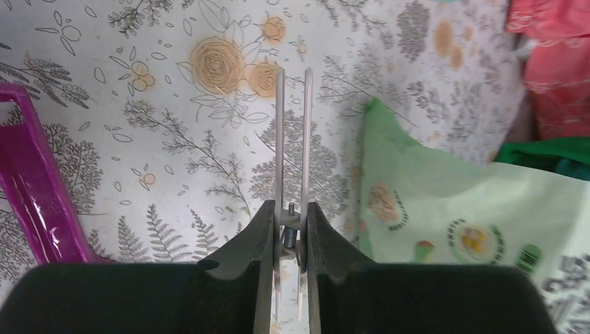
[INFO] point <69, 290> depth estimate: 1.3in
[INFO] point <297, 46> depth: 9.7in
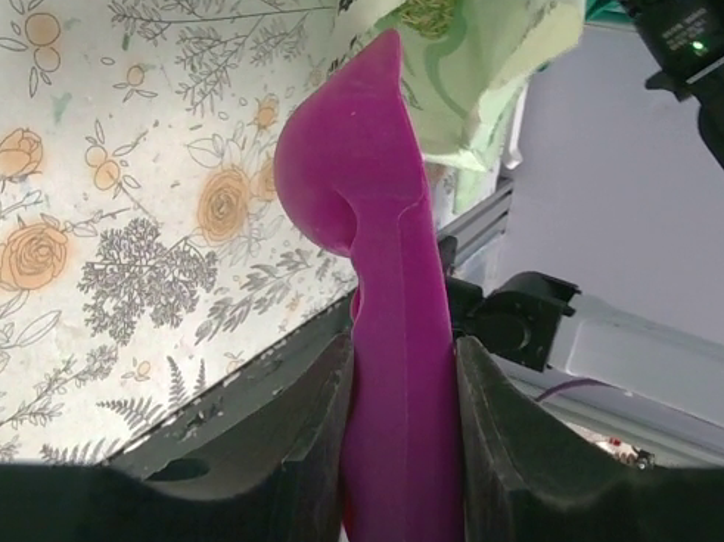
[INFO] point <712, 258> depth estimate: 29.5in
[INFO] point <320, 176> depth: 7.1in
